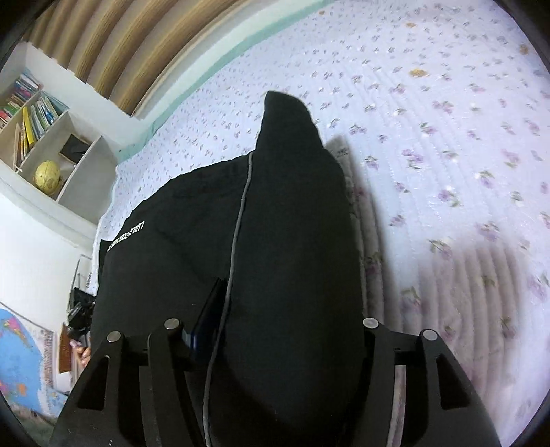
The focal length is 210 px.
How far off is point (209,59) from whoever took this picture in millimetres? Number only.
713

How far off is point (125,93) from whoever took this picture in millimetres? Number only.
758

How far off is point (123,82) from whoever took this picture in millimetres? Number only.
690

How far off is point (223,142) from whoever took this picture in millimetres? Number only.
367

